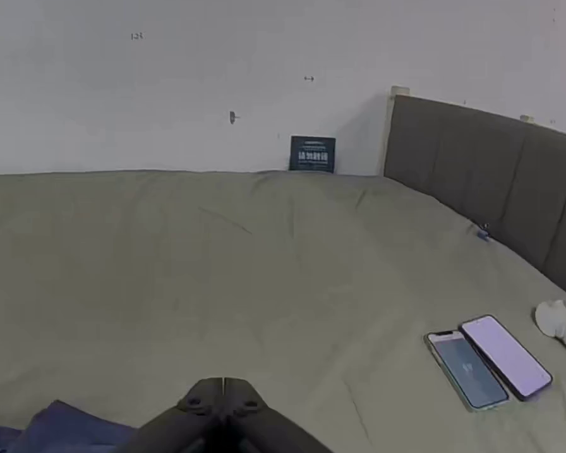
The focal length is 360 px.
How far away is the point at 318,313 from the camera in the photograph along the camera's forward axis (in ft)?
1.69

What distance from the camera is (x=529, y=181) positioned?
2.209ft

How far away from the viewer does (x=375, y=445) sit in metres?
0.32

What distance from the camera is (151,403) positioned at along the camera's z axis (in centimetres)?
33.1

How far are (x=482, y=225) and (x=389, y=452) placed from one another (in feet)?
2.14

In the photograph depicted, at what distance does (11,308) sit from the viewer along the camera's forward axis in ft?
1.33

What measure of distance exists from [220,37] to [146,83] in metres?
0.30

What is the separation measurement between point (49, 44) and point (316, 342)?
48.42 inches

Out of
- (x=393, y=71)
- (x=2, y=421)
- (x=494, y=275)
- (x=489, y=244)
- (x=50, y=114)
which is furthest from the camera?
(x=393, y=71)

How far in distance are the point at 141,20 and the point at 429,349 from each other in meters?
1.21

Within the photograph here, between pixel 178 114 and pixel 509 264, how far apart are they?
107.0cm

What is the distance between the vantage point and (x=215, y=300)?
1.687 ft

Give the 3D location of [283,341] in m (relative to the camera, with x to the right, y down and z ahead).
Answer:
(0.004, 0.149, 0.452)

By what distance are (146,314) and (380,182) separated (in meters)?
0.91

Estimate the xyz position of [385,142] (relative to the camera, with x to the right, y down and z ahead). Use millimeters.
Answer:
(397, -316, 1324)

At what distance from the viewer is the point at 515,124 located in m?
0.71

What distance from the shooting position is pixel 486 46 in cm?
133.8

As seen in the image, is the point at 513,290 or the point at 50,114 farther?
the point at 50,114

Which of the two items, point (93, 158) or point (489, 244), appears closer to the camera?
point (489, 244)

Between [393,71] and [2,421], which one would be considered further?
[393,71]

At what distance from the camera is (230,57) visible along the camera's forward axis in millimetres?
1129

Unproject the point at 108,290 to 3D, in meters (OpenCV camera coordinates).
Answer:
(-0.260, 0.098, 0.492)

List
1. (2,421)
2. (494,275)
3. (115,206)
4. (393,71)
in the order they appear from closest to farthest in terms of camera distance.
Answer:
(2,421) < (494,275) < (115,206) < (393,71)
